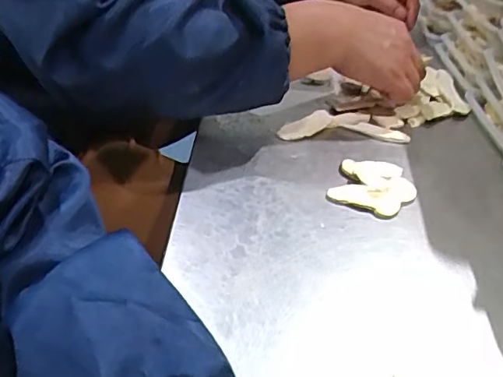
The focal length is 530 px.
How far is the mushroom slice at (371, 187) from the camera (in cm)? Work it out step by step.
Edge pixels: (339, 169), (416, 195)
True size ≈ 7.7 cm
Apparent size = √((416 - 339)² + (195 - 169)²) = 81 px
Depth = focal length · true size / apparent size = 530 · 7.7 / 81 = 50.4 cm
